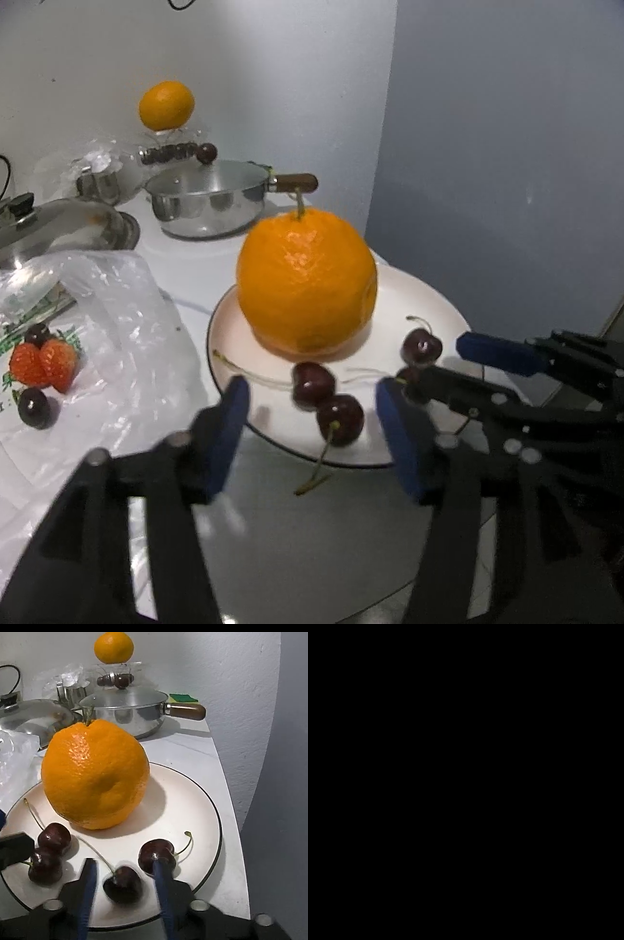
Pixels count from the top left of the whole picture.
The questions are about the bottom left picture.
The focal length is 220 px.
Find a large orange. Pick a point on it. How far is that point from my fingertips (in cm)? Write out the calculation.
Where the fingertips would meet: at (127, 866), depth ≈ 12.9 cm
Large orange: at (95, 774), depth ≈ 14.8 cm
Forward = object depth - fingertip depth = 14.8 - 12.9 = 1.9 cm
Right of the fingertips ≈ -2.1 cm
Down from the fingertips ≈ -5.8 cm
Straight-line distance = √(forward² + right² + down²) = √(1.9² + (-2.1)² + (-5.8)²) = 6.5 cm
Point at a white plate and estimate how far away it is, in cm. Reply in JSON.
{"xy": [185, 801], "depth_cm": 20.0}
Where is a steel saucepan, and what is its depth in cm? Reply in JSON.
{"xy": [128, 710], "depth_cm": 31.8}
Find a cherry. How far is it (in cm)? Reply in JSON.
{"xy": [122, 888], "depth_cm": 12.6}
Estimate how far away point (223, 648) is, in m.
0.448
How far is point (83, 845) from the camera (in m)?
0.181
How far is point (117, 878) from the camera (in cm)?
12.9
